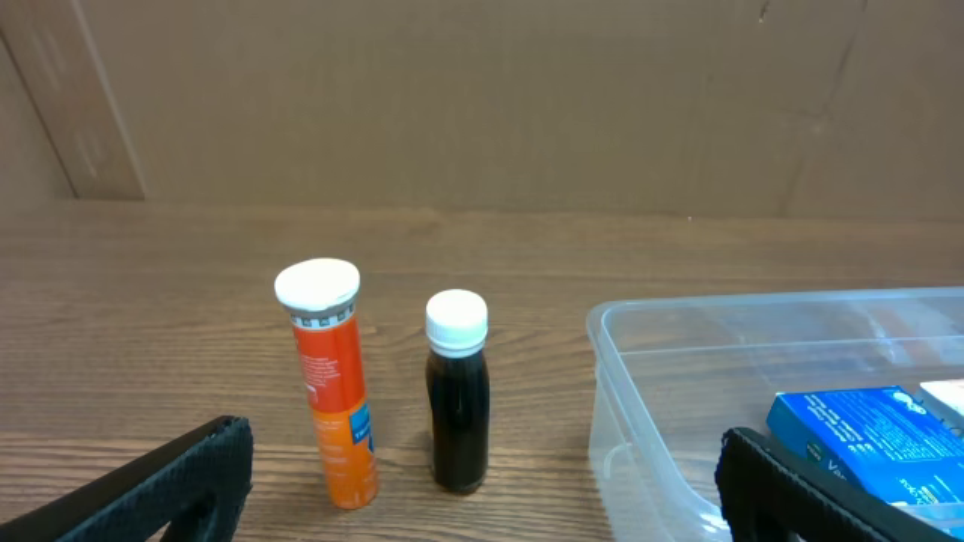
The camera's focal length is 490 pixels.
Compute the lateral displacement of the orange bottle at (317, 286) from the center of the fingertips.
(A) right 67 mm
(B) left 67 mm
B
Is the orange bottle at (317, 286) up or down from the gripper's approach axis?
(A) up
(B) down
B
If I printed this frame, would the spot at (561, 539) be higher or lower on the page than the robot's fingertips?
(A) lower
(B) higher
A
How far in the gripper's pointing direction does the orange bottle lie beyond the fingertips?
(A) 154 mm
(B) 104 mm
B
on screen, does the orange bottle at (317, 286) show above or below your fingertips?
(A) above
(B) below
A
